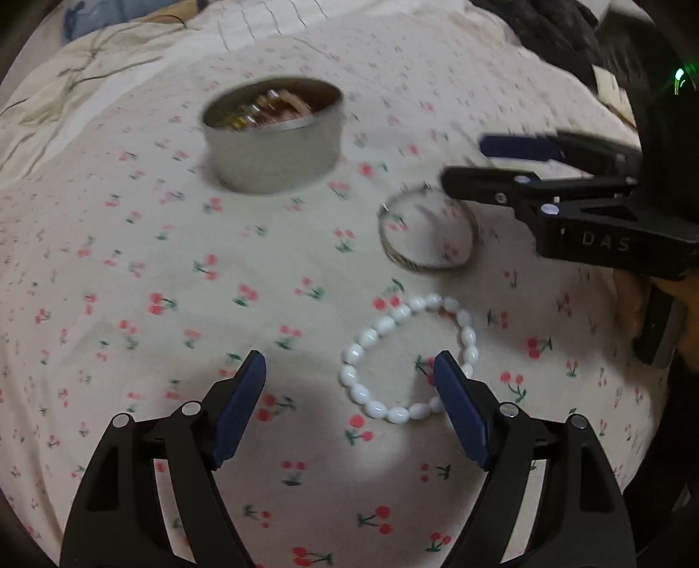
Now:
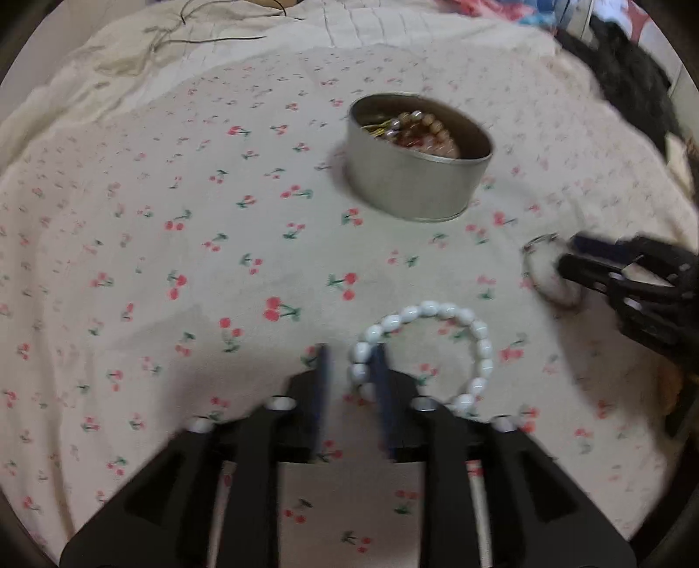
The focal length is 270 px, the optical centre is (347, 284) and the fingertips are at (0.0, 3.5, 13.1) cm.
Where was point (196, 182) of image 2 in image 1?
[97, 211]
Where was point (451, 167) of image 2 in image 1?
[297, 132]
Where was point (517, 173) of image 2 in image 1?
[396, 121]
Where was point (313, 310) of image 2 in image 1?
[184, 297]
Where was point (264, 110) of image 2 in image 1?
[154, 129]
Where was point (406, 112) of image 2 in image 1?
[261, 94]
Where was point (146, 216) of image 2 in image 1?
[65, 251]
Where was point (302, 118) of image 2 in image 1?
[184, 127]
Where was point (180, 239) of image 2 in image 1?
[88, 263]
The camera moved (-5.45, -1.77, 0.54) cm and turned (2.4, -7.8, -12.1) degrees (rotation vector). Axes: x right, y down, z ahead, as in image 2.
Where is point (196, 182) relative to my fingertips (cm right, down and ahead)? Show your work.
Same point in image 1: (97, 211)
Lens distortion: too large to triangulate
Depth ≈ 16.2 cm
Right of the camera ≈ -10.9 cm
Down from the camera ≈ -7.4 cm
Offset = (right, down, depth) - fingertips = (-10.9, -7.4, 16.2) - (0.0, 3.5, 13.1) = (-10.9, -10.9, 3.1) cm
If I closed now, would that point be between the fingertips? no
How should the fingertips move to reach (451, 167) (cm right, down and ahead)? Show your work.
Same point in image 1: (297, 132)
Lens distortion: too large to triangulate
Depth ≈ 12.9 cm
Right of the camera ≈ 5.6 cm
Down from the camera ≈ -6.3 cm
Offset = (right, down, depth) - fingertips = (5.6, -6.3, 12.9) - (0.0, 3.5, 13.1) = (5.6, -9.8, -0.2) cm
If I closed now, would that point be between the fingertips? no
